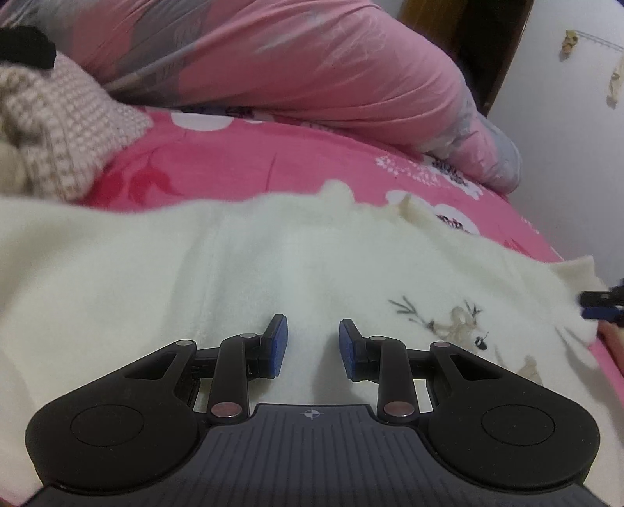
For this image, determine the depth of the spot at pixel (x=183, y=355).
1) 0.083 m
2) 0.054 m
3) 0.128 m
1
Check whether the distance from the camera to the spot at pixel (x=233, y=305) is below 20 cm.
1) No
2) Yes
2
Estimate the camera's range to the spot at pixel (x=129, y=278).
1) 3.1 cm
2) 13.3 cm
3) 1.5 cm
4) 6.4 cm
2
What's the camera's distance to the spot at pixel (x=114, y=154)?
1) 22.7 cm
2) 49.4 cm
1
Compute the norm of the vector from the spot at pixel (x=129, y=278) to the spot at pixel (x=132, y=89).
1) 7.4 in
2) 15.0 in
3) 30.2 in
2
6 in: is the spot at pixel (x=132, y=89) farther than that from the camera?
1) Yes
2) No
1
